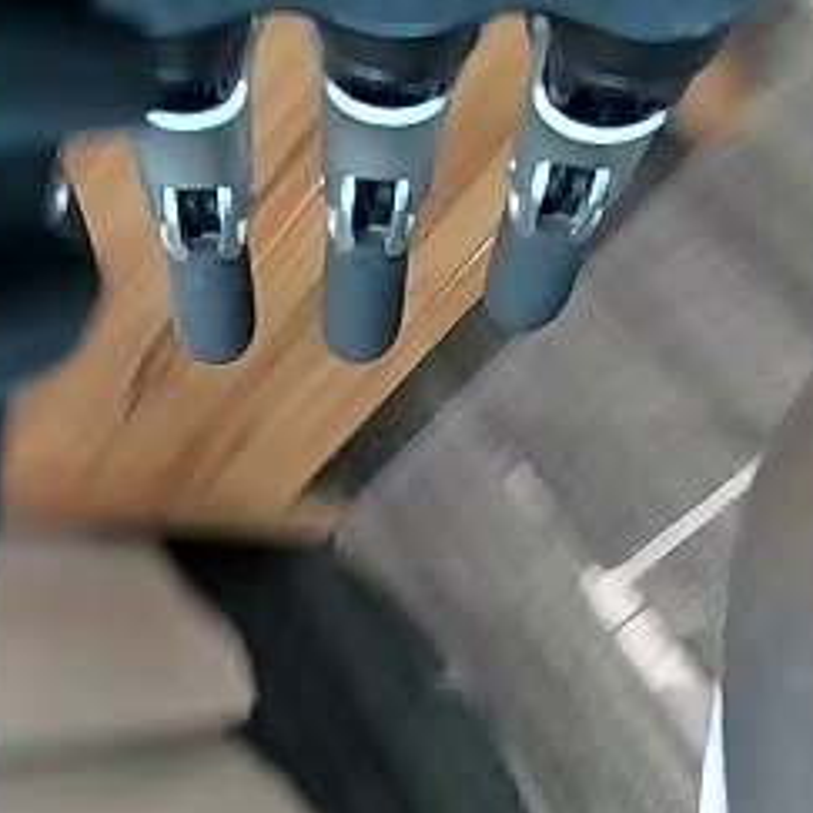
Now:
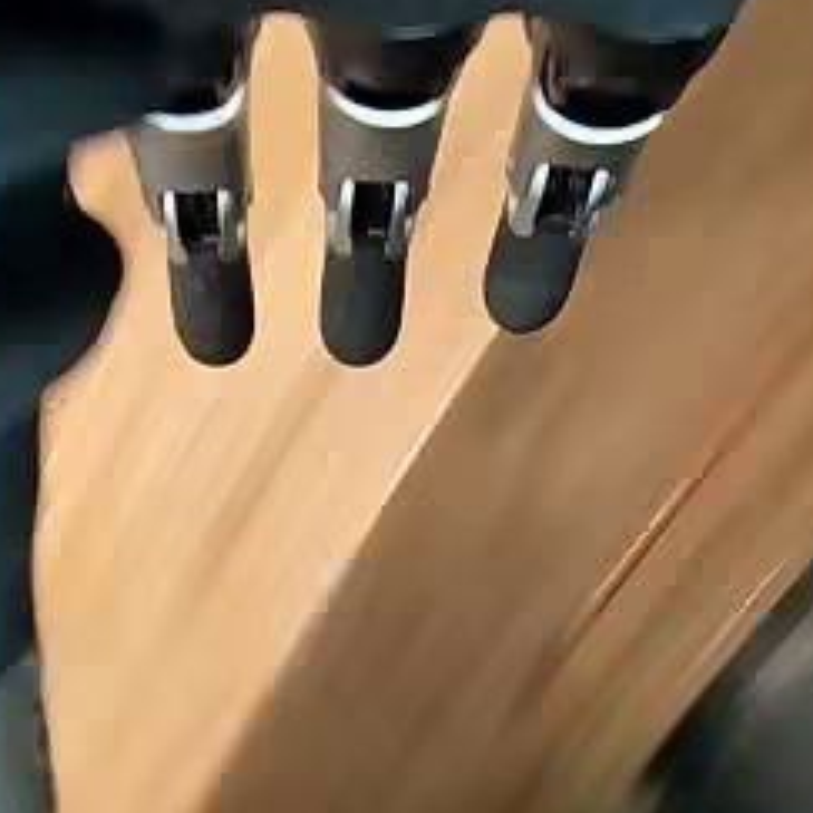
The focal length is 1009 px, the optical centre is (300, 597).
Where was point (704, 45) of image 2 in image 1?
on the gripper
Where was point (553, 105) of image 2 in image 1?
on the gripper
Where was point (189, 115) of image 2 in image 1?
on the gripper
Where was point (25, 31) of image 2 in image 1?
on the gripper
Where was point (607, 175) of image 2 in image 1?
on the gripper
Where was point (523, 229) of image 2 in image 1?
on the gripper
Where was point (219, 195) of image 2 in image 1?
on the gripper
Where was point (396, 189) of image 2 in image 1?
on the gripper
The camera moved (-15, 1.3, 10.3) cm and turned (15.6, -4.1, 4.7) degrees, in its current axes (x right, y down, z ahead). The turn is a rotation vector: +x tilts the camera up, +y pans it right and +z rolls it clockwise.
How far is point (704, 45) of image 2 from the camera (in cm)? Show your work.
In image 1: it moves with the camera, so can't triangulate
Estimated depth ≈ 9.8 cm
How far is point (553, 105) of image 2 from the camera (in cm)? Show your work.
In image 1: it moves with the camera, so can't triangulate
Estimated depth ≈ 11.6 cm
